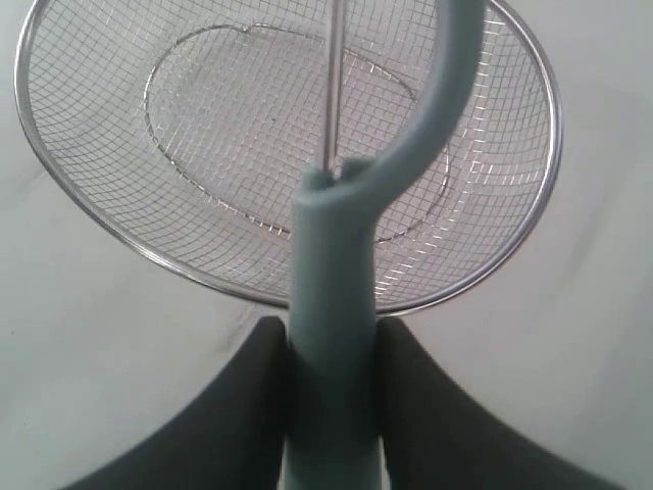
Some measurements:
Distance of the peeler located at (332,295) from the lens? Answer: 10 cm
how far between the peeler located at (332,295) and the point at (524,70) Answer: 21 cm
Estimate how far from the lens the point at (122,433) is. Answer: 31 cm
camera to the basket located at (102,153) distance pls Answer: 35 cm
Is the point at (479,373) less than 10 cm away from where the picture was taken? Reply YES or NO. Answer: NO
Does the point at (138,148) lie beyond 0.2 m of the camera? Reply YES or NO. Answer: YES
